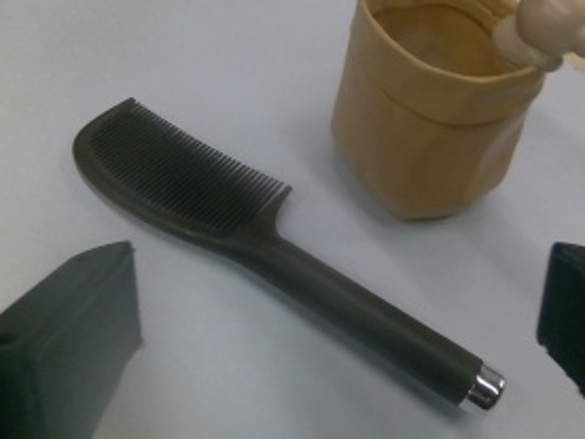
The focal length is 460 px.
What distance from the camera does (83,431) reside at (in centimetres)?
7.2

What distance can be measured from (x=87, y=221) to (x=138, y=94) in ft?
0.27

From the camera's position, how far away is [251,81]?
259 millimetres

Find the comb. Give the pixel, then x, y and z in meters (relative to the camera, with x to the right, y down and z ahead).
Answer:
(272, 249), at (-0.008, 0.012, 0.186)

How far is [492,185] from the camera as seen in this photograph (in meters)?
0.20

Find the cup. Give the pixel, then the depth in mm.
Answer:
[424, 113], 165 mm

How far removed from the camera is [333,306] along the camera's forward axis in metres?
0.17

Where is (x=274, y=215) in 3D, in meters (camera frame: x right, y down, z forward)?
(-0.008, -0.002, 0.200)

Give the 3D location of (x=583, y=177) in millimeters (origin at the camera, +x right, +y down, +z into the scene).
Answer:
(148, -22, 233)

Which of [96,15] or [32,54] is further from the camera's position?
[96,15]

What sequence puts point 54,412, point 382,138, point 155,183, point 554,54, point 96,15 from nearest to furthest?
point 54,412, point 554,54, point 382,138, point 155,183, point 96,15

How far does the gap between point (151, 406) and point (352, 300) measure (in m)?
0.08

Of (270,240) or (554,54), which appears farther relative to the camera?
(270,240)

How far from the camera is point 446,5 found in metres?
0.20

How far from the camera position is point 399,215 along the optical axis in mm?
205

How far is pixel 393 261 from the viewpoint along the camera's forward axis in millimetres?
200

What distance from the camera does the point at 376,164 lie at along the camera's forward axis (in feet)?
0.65

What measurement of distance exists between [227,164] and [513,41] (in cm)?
12.8

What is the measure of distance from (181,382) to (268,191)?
0.290 ft
